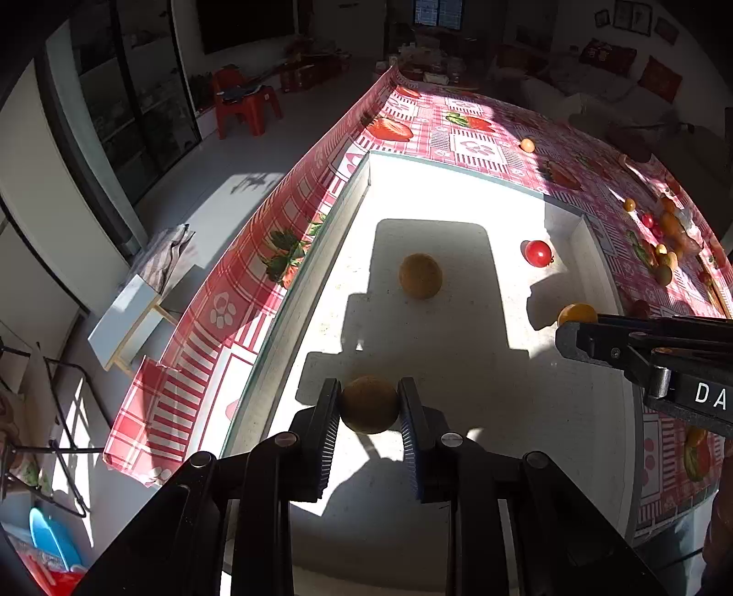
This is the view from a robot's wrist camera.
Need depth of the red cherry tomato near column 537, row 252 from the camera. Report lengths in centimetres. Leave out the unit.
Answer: 17.9
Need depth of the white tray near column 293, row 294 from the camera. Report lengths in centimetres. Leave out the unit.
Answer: 13.5
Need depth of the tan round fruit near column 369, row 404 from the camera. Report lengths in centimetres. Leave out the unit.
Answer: 10.6
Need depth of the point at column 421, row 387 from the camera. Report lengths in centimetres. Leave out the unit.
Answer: 14.0
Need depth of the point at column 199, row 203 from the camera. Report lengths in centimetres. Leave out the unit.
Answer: 111.6
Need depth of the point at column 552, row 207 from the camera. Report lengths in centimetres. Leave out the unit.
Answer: 20.0
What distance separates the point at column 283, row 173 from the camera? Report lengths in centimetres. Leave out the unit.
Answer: 124.5
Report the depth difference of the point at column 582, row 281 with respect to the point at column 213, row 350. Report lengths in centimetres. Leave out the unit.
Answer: 6.1
